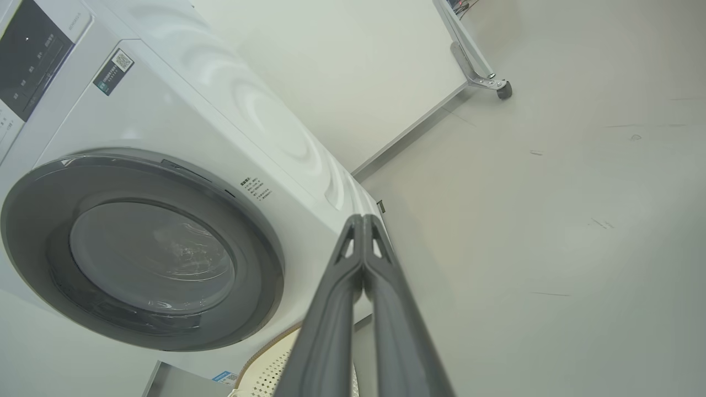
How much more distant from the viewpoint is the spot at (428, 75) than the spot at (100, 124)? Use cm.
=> 67
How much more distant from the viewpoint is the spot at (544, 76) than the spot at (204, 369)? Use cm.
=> 17
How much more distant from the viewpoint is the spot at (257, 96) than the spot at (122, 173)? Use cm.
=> 26
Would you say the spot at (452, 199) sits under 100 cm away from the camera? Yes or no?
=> yes
